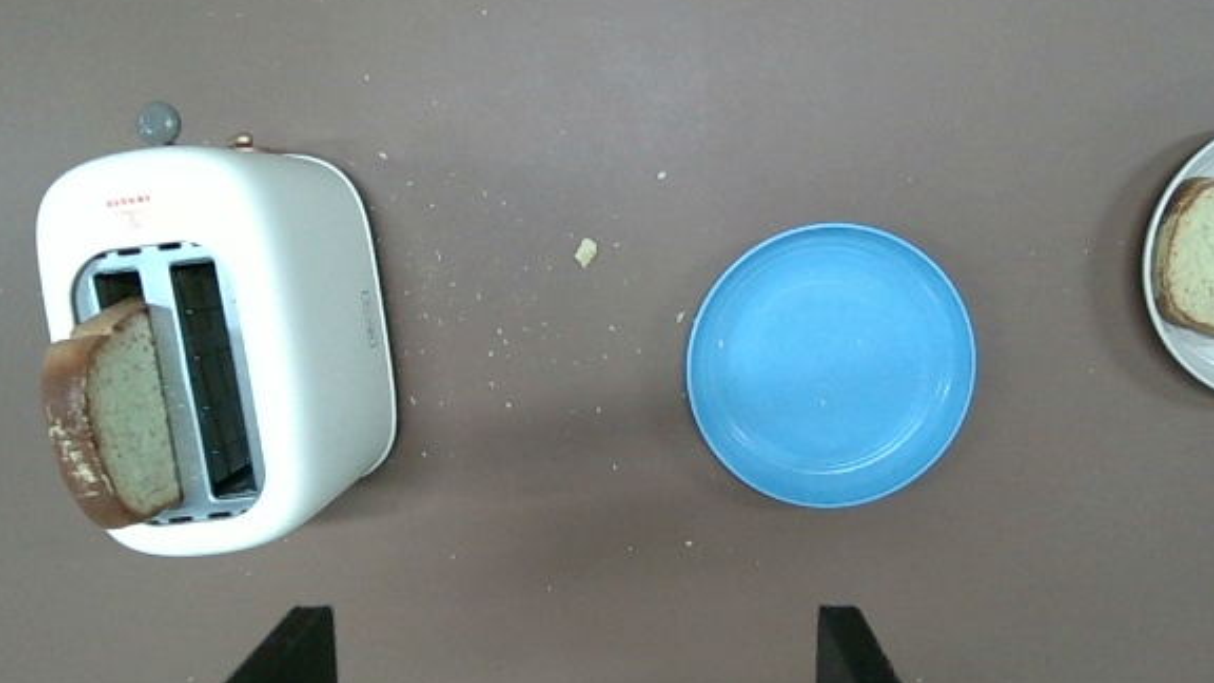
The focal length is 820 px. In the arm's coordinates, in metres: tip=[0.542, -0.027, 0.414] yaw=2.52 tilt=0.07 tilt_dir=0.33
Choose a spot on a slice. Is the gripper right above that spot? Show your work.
Slice: pixel (106, 412)
Spot straight below the gripper: (640, 316)
Gap right in the picture ≈ -0.249 m
Gap up in the picture ≈ -0.012 m
Picture right, in the arm's axes = (cos(yaw), sin(yaw)) = (cos(2.52), sin(2.52)) = (-0.813, 0.582)
Picture up, in the arm's axes = (-sin(yaw), cos(yaw)) = (-0.582, -0.813)
Move = gap right × picture right + gap up × picture up = -0.249 × (-0.813, 0.582) + (-0.012) × (-0.582, -0.813) = (0.209, -0.135) m
Goal = tip + move = (0.542, -0.027) + (0.209, -0.135) = (0.751, -0.162) m
Distance to move = √(0.209² + (-0.135)²) = 0.249 m
Lined up (within 0.02 m)? 0.249 ≥ 0.02, so no
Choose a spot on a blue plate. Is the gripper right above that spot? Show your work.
Blue plate: pixel (831, 342)
Spot straight below the gripper: (640, 316)
Gap right in the picture ≈ 0.134 m
Gap up in the picture ≈ -0.019 m
Picture right, in the arm's axes = (cos(yaw), sin(yaw)) = (cos(2.52), sin(2.52)) = (-0.813, 0.582)
Picture up, in the arm's axes = (-sin(yaw), cos(yaw)) = (-0.582, -0.813)
Move = gap right × picture right + gap up × picture up = 0.134 × (-0.813, 0.582) + (-0.019) × (-0.582, -0.813) = (-0.098, 0.093) m
Goal = tip + move = (0.542, -0.027) + (-0.098, 0.093) = (0.444, 0.066) m
Distance to move = √((-0.098)² + 0.093²) = 0.135 m
Lined up (within 0.02 m)? 0.135 ≥ 0.02, so no
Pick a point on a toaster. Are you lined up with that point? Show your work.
Toaster: pixel (247, 251)
Spot straight below the gripper: (640, 316)
Gap right in the picture ≈ -0.198 m
Gap up in the picture ≈ 0.060 m
Picture right, in the arm's axes = (cos(yaw), sin(yaw)) = (cos(2.52), sin(2.52)) = (-0.813, 0.582)
Picture up, in the arm's axes = (-sin(yaw), cos(yaw)) = (-0.582, -0.813)
Move = gap right × picture right + gap up × picture up = -0.198 × (-0.813, 0.582) + 0.060 × (-0.582, -0.813) = (0.126, -0.164) m
Goal = tip + move = (0.542, -0.027) + (0.126, -0.164) = (0.668, -0.191) m
Distance to move = √(0.126² + (-0.164)²) = 0.207 m
Lined up (within 0.02 m)? 0.207 ≥ 0.02, so no
